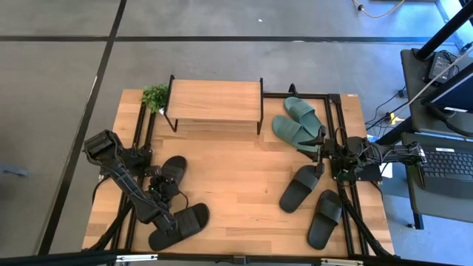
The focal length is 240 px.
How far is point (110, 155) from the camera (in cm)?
75.2
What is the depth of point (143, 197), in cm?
70.1
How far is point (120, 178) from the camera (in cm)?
66.0
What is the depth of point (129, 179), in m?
0.672
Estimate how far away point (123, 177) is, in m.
0.663
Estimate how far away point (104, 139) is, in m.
0.665
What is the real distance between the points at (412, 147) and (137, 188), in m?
0.962
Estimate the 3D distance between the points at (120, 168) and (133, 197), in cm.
9.9
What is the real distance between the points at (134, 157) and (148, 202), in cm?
25.6
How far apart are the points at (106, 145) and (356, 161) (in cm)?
87.1
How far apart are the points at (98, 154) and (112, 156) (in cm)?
10.1
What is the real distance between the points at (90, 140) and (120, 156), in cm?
9.1
